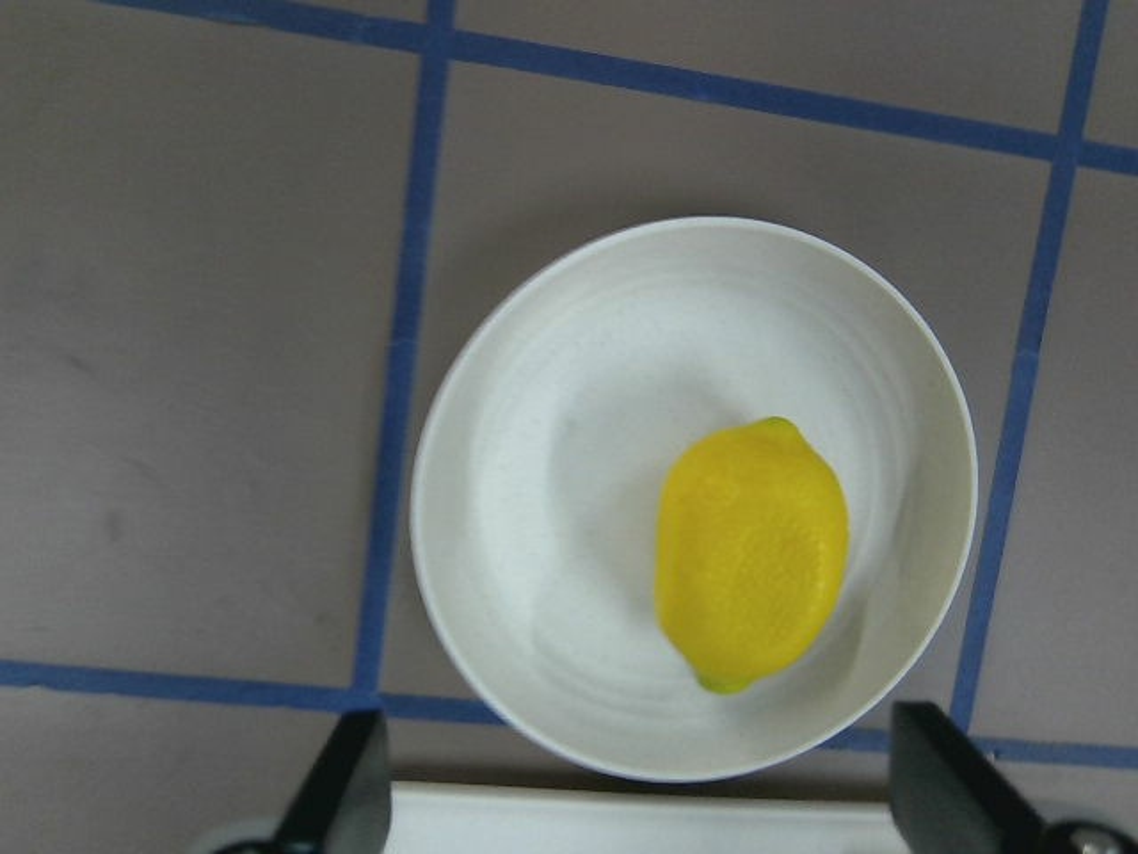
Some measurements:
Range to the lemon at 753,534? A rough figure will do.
26 cm

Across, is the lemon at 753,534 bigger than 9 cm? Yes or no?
no

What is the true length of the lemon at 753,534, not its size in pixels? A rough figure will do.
9 cm

